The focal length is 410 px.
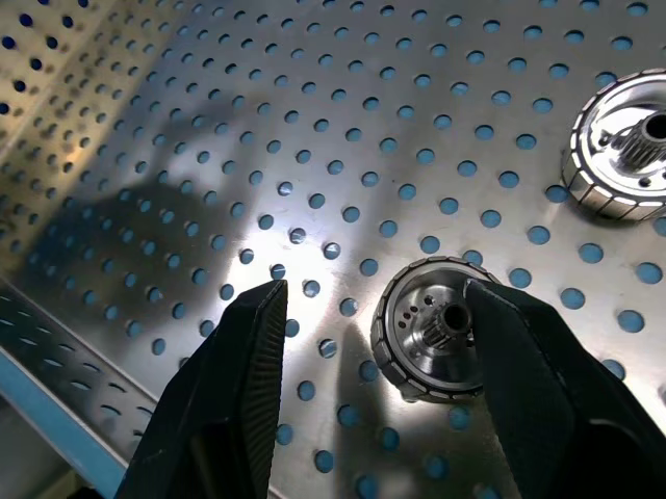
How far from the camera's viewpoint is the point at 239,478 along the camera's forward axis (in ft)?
0.210

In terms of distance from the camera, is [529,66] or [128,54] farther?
[128,54]

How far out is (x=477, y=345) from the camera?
9.9 centimetres

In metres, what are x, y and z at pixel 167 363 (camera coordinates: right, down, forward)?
(-0.074, 0.051, 0.187)

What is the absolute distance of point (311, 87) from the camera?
0.707 ft

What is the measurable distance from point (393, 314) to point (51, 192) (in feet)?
0.763

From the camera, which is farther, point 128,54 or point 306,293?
point 128,54

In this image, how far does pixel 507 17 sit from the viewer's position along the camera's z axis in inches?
7.47

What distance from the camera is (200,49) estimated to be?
0.822ft

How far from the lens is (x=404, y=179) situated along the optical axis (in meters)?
0.180

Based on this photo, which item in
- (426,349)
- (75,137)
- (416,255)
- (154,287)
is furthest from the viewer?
(75,137)

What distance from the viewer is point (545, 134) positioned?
6.60 inches

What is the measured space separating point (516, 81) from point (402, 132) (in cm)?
5.3

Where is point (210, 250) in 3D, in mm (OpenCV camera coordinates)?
(-57, -1, 200)

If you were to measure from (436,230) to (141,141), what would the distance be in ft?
0.593

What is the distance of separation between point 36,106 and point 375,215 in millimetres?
262

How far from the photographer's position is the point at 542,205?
0.159m

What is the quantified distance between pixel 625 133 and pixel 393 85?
3.89 inches

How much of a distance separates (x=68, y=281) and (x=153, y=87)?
0.415 ft

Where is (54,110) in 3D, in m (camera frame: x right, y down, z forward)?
(-0.188, -0.096, 0.278)

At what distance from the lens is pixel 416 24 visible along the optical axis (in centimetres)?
20.4

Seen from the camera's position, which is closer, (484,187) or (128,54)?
(484,187)

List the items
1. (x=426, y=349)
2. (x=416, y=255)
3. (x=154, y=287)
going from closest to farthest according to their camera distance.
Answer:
(x=426, y=349) < (x=416, y=255) < (x=154, y=287)
